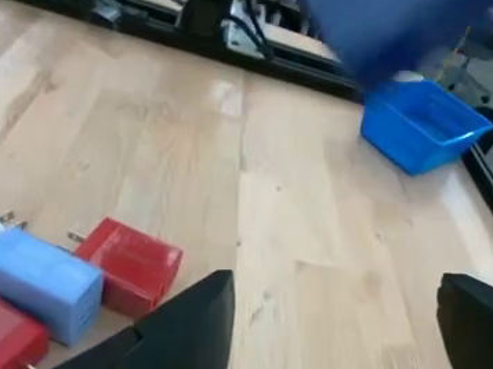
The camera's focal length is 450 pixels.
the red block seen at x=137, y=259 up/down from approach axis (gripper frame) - down by 2.7 inches
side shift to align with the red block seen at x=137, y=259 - left by 4.1 inches
